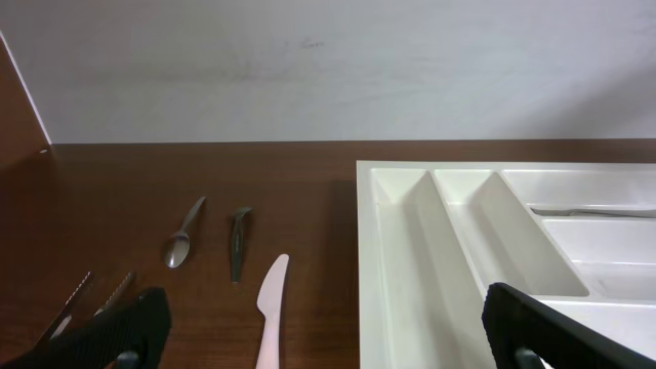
If every pixel's x were replaced by width minus x, which side would the shiny metal spoon @ (178, 249) land on, left or right? Right
After a vertical cut through the gripper's center, which piece, right or left, should I keep to hold on to the shiny metal spoon @ (178, 249)? Left
